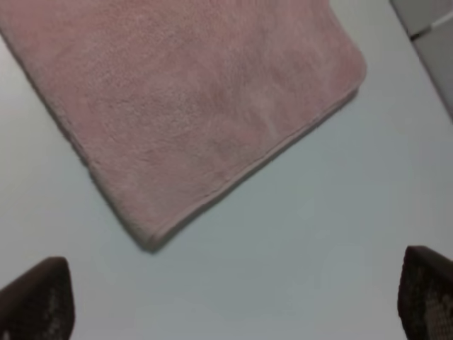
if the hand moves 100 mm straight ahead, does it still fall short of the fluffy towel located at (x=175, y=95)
Yep
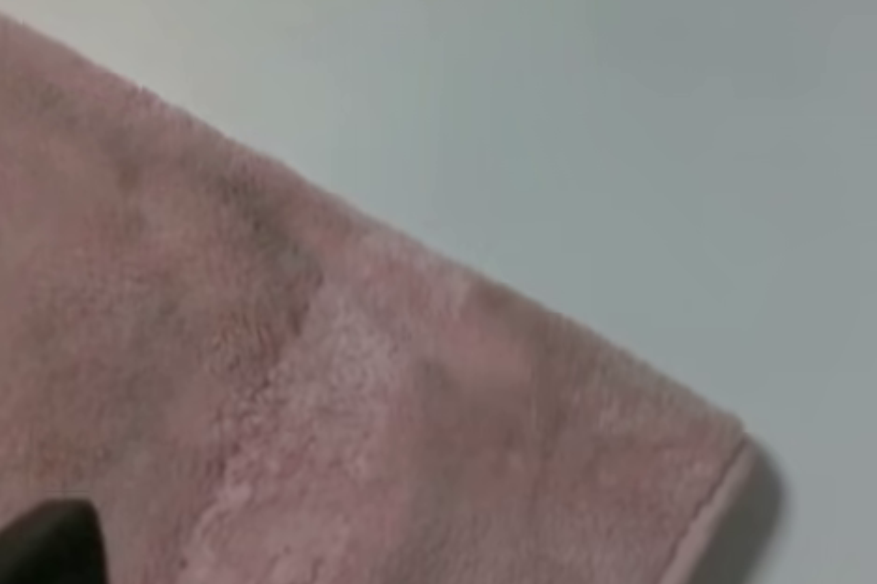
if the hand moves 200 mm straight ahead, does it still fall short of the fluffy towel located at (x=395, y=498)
Nope
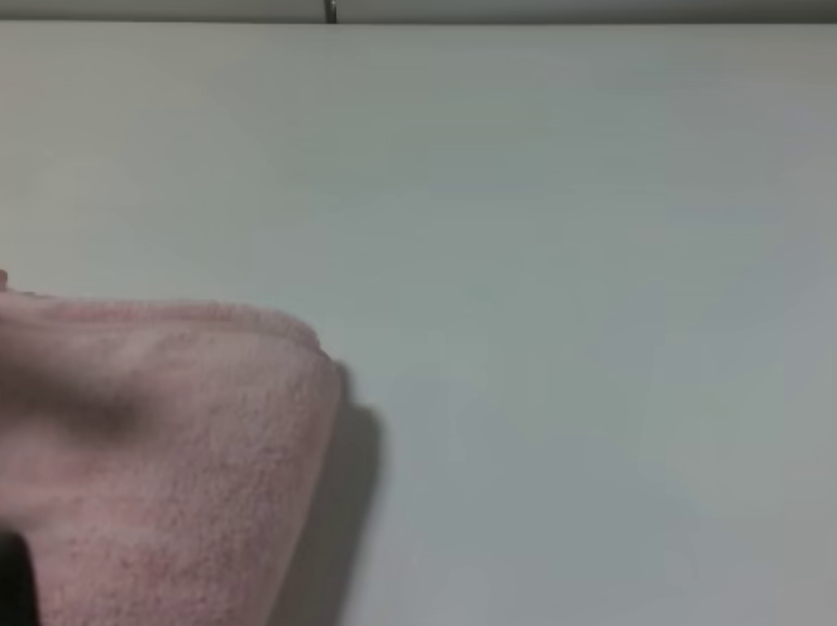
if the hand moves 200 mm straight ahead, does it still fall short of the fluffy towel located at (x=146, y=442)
Yep
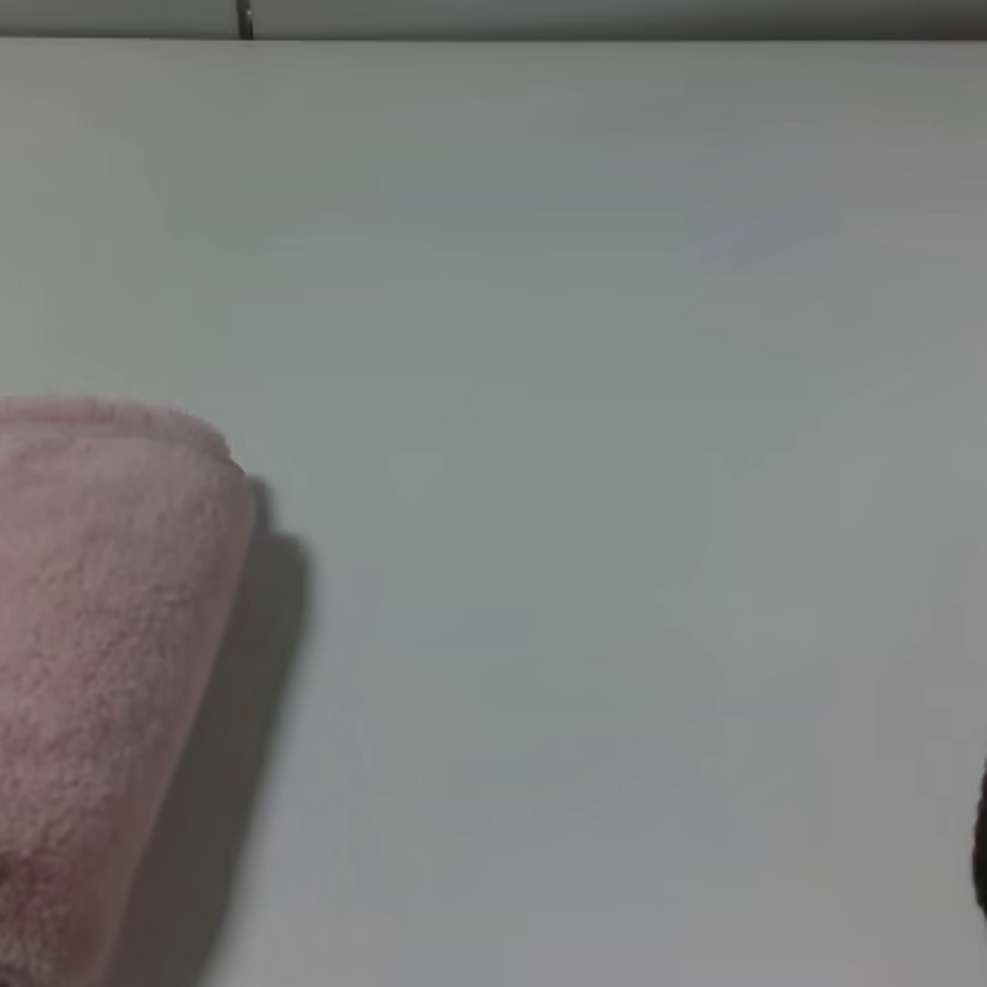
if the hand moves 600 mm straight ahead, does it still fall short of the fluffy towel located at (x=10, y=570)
Nope
